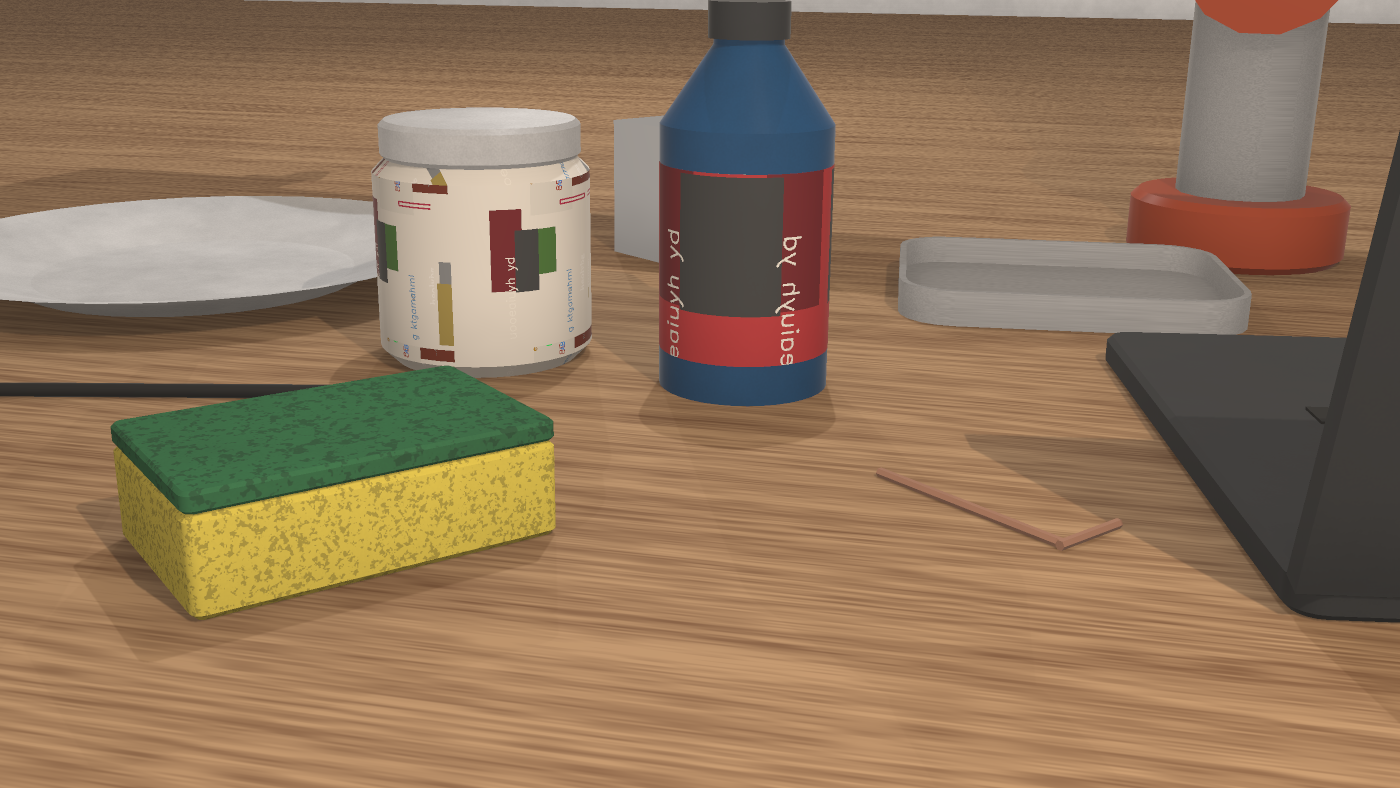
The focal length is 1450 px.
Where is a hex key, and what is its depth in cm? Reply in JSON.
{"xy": [999, 517], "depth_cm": 42.3}
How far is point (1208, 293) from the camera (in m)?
0.699
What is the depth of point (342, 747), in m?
0.304
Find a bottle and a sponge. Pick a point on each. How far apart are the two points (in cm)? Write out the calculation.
Bottle: pixel (745, 219), depth ≈ 51.0 cm
Sponge: pixel (330, 485), depth ≈ 36.9 cm
Offset in the image plane ≈ 13.9 cm
Depth offset = 51.0 - 36.9 = 14.1 cm
Distance = √(offset in the image plane² + depth offset²) = √(13.9² + 14.1²) = 19.8 cm
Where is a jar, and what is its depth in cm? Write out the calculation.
Position in the image: (482, 239)
Opposite edges: (375, 244), (590, 241)
Size in pixels = √((590 - 375)² + (244 - 241)²) = 215 px
True size ≈ 8.3 cm
Distance = focal length · true size / size in pixels = 1450 · 8.3 / 215 = 56.0 cm
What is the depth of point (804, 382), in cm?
53.7
